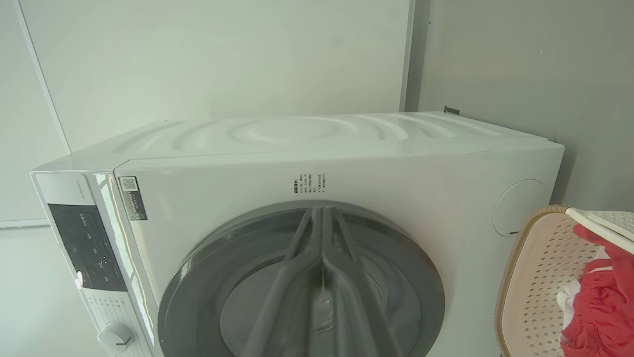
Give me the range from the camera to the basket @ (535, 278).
0.414 meters or so.
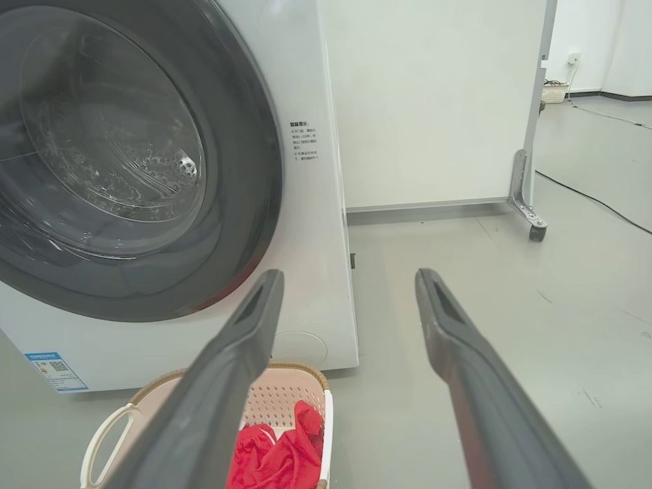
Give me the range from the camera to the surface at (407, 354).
0.642 meters or so.
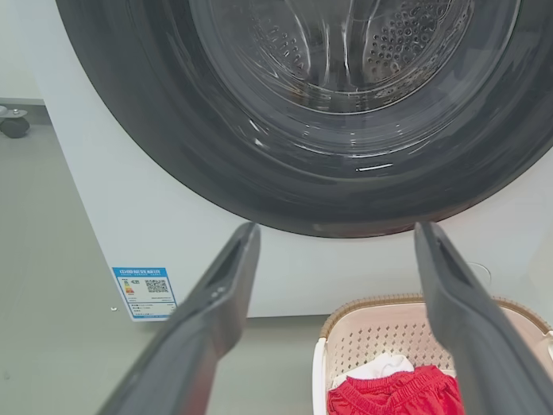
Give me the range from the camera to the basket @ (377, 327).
0.489 meters or so.
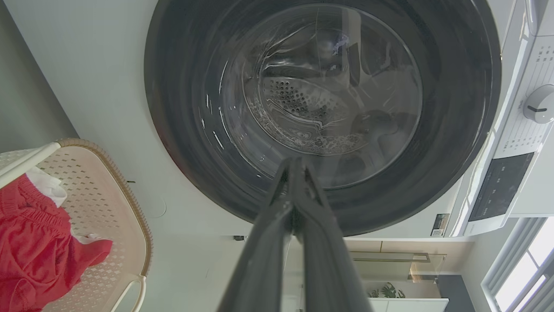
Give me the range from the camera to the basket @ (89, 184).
0.427 meters or so.
